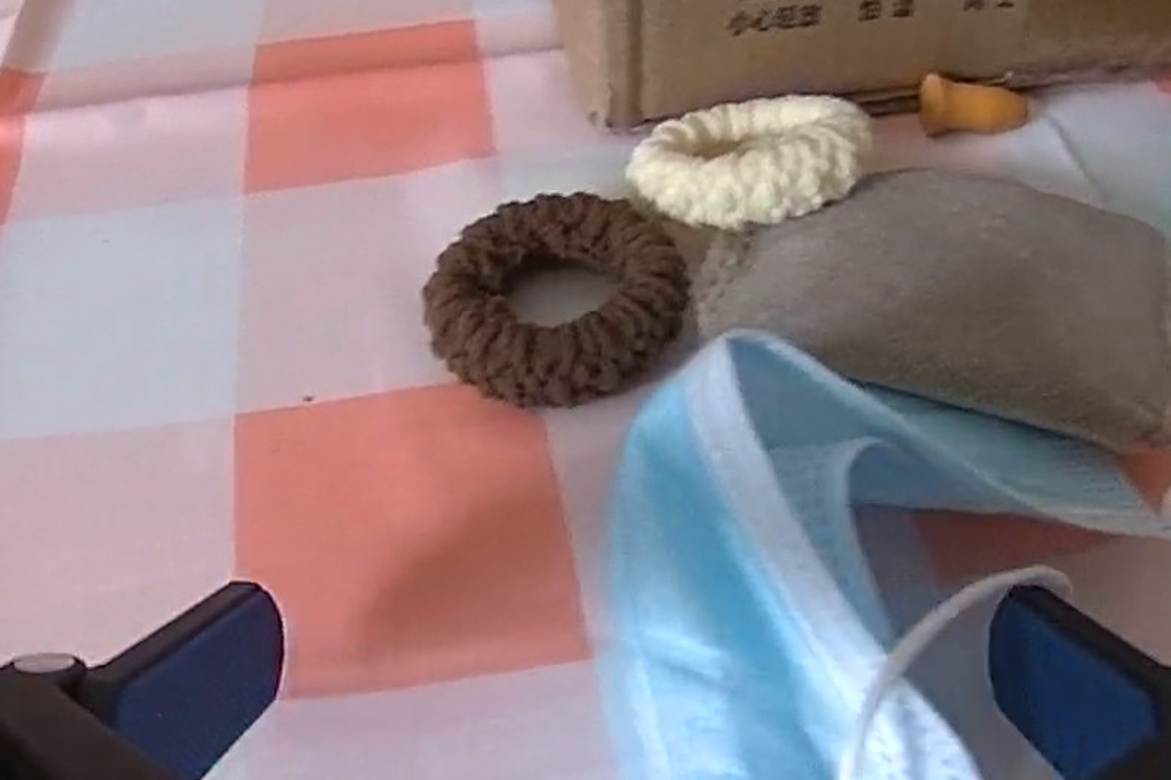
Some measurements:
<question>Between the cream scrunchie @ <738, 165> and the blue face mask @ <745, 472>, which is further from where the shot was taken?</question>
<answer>The cream scrunchie.</answer>
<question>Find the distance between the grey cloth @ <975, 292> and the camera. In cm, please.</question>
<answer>18.4 centimeters.</answer>
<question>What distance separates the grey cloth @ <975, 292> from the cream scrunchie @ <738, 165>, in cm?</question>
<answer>5.0 centimeters.</answer>
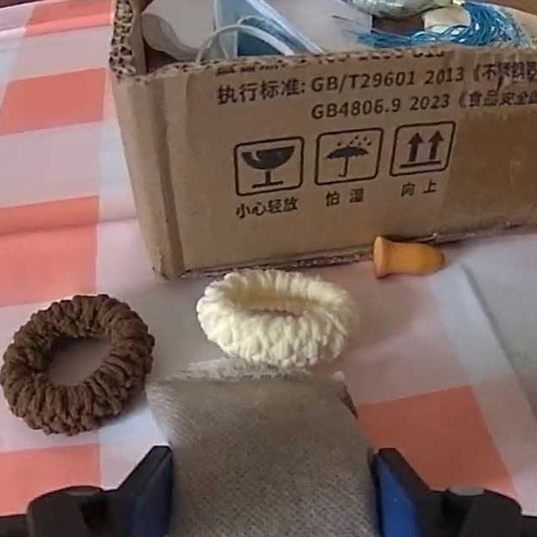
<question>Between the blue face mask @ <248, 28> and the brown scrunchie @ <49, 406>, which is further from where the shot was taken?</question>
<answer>The blue face mask.</answer>
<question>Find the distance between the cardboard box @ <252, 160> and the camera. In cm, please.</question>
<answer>17.9 centimeters.</answer>
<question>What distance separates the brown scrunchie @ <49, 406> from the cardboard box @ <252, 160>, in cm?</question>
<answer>9.0 centimeters.</answer>
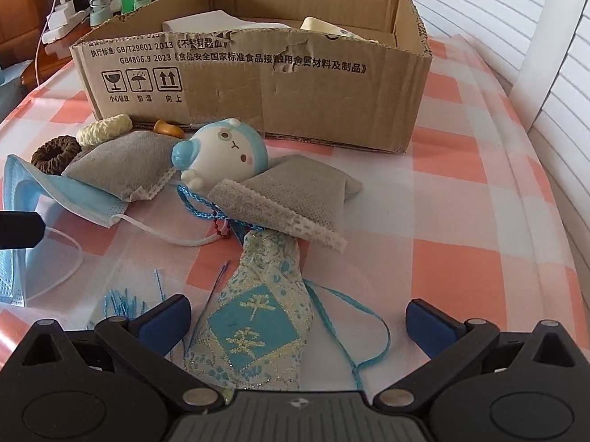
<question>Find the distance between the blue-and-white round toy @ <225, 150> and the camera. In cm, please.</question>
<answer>15.9 centimeters.</answer>
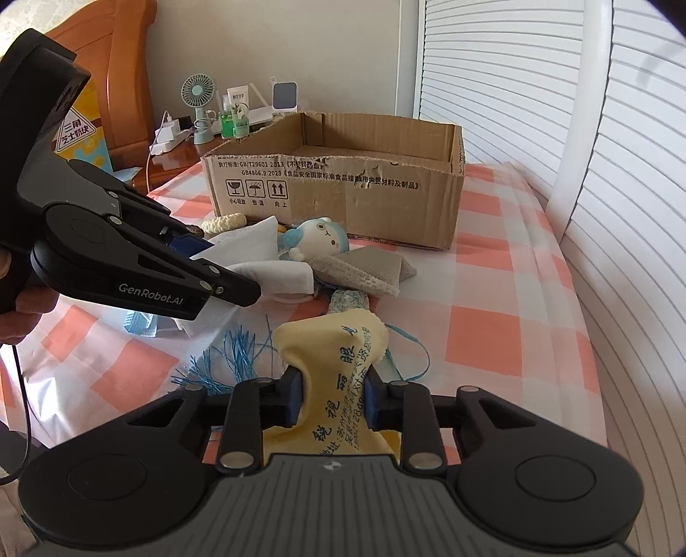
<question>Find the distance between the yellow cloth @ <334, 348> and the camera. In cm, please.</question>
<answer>12.5 centimeters.</answer>
